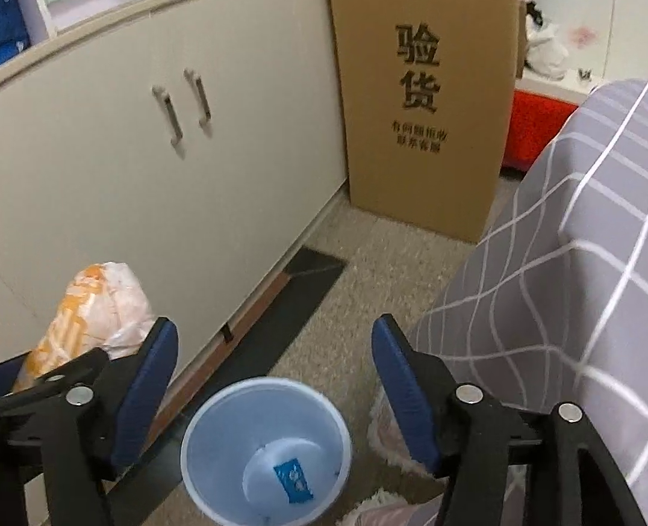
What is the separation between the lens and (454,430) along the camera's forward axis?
74mm

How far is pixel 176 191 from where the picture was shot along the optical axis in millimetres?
589

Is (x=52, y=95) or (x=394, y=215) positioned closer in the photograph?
(x=52, y=95)

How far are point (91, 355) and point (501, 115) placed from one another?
908 millimetres

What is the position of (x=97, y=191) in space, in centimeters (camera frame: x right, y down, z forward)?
(-32.1, -9.8, 45.1)

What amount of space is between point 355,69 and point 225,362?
80.9 centimetres

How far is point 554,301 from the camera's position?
11.5 cm

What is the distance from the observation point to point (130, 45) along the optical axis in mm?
403

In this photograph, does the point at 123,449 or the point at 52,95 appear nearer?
the point at 123,449

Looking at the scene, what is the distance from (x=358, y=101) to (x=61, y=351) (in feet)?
3.068

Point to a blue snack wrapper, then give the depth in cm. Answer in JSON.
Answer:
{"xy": [292, 481], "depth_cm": 64.1}

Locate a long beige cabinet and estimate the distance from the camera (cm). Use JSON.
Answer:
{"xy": [93, 157], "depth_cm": 42.5}

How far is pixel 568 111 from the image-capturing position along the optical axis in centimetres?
92.7

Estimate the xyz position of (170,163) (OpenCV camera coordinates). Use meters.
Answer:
(-0.250, -0.162, 0.556)

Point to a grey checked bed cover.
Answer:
[635,278]

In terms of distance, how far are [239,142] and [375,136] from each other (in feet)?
1.450

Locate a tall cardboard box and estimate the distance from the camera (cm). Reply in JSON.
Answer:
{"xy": [424, 85], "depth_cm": 80.3}

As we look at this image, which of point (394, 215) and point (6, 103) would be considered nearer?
point (6, 103)

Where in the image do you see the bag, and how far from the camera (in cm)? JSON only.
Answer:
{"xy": [105, 302], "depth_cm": 16.7}

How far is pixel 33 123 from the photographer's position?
12.85 inches

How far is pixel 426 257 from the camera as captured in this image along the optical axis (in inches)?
41.21

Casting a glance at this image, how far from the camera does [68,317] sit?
6.29 inches
